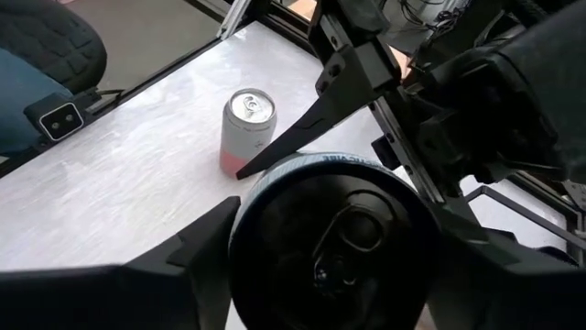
[request] What depth would a depth sensor at the camera report for the spot at pixel x=276, y=175, in inches?
[reply] Measured from the camera, the spot at pixel x=276, y=175 is 3.2 inches away.
[request] So how far away from us is the spot at pixel x=168, y=223 in this picture, in inches?
[reply] From the viewpoint of this photo, the spot at pixel x=168, y=223 is 14.8 inches away.
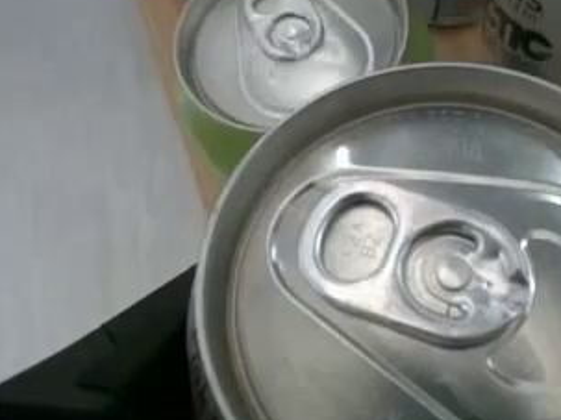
[request] What depth would a depth sensor at the camera report for the spot at pixel x=269, y=60, in inches?
[reply] Measured from the camera, the spot at pixel x=269, y=60 is 5.6 inches away.
[request] So how far away from us is the spot at pixel x=28, y=17 in this picture, in inches?
[reply] From the viewpoint of this photo, the spot at pixel x=28, y=17 is 16.1 inches away.
